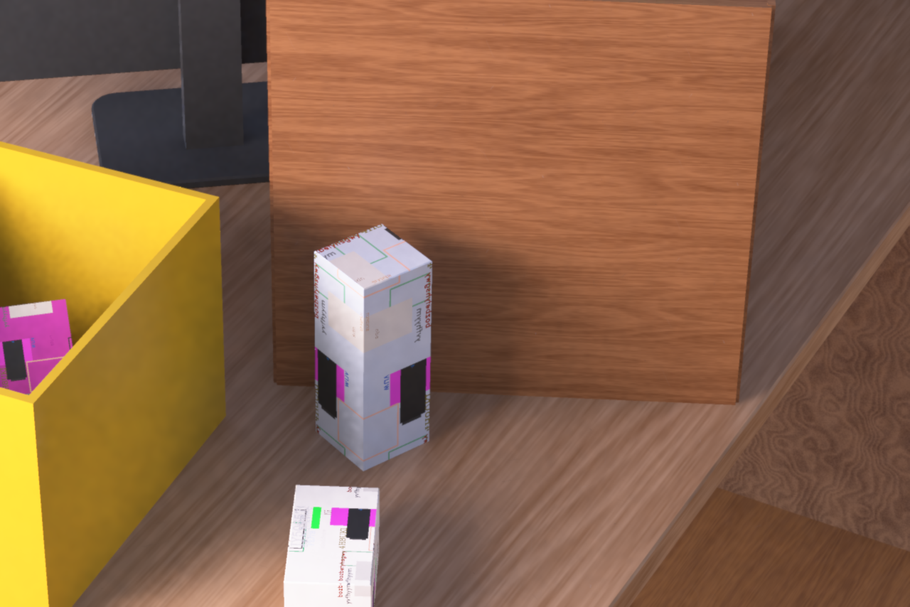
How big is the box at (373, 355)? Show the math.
Real size ~ 20.0 cm
Edge pixels: (373, 227), (373, 466)
Size in pixels = 466 - 227 = 239 px
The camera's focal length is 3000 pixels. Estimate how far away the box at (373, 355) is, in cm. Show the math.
Distance from the camera = focal length * real size / size in pixels = 3000 * 20.0 / 239 = 251.0 cm
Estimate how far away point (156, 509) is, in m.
2.417
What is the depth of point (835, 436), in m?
3.510
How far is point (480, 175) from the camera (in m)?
2.424
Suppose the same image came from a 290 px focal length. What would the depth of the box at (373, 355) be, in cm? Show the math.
Distance from the camera = focal length * real size / size in pixels = 290 * 20.0 / 239 = 24.3 cm
